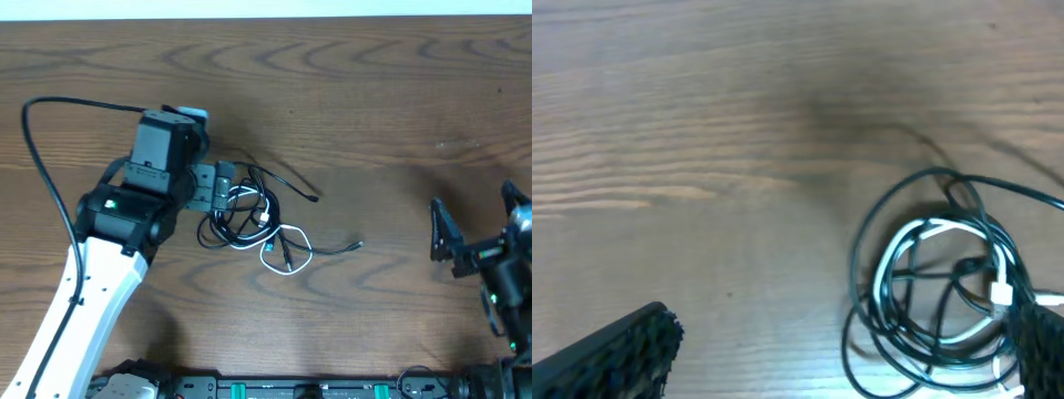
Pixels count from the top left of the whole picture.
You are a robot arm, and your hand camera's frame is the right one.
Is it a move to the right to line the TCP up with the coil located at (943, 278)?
yes
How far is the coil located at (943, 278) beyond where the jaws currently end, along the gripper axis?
Looks like 0.161 meters.
